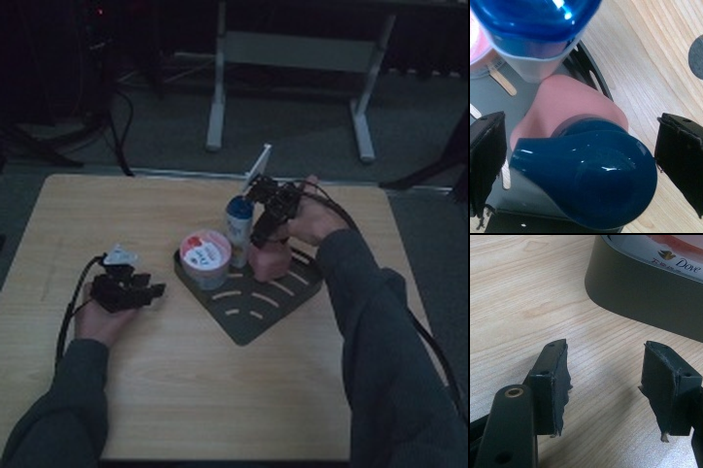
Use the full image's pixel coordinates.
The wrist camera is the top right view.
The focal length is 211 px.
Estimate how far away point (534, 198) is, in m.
0.218
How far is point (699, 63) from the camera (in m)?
0.228
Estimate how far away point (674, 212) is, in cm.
24.2
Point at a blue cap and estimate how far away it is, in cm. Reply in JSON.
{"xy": [588, 180], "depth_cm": 7.4}
